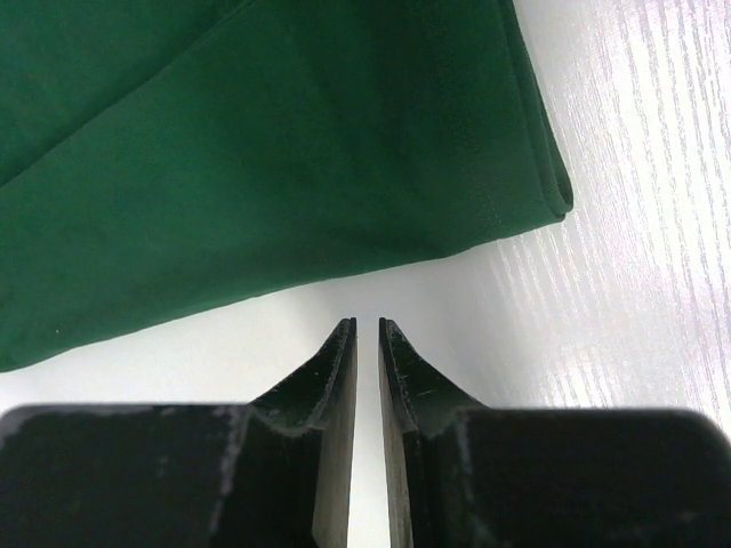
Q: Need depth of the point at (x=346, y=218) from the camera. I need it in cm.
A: Approximately 18.8 cm.
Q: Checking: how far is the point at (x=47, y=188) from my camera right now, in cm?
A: Around 24.3 cm.
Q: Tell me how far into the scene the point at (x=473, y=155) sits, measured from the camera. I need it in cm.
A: About 15.3 cm from the camera.
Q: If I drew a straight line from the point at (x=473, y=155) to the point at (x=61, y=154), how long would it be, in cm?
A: Looks like 21.0 cm.
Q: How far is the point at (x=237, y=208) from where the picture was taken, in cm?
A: The camera is 20.6 cm from the point at (x=237, y=208).
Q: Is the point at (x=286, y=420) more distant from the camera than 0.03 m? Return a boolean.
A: True
